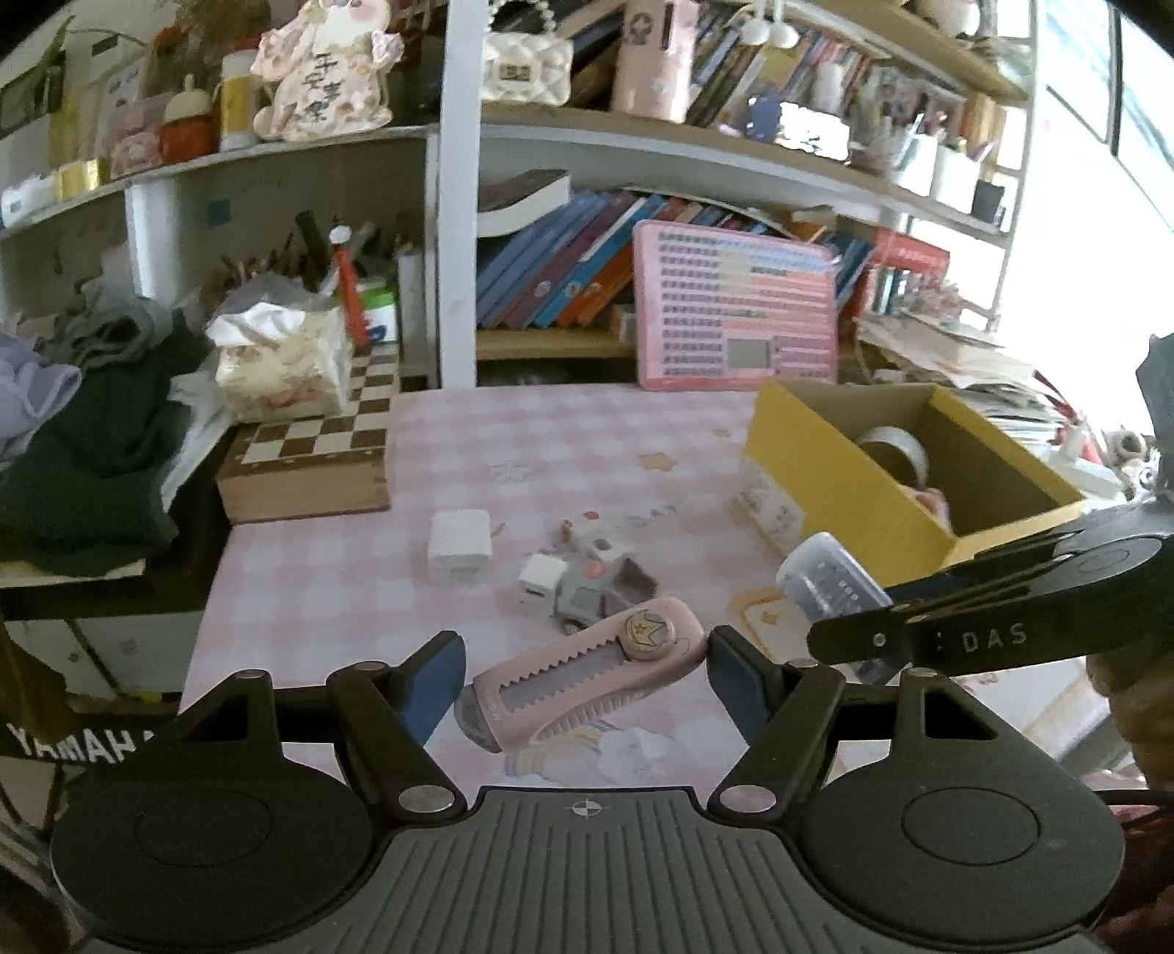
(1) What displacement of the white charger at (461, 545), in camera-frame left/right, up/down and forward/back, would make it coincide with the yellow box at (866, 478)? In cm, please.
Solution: right by 26.4 cm, up by 4.4 cm, back by 4.0 cm
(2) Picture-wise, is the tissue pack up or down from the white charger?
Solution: up
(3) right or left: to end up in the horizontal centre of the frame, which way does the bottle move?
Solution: left
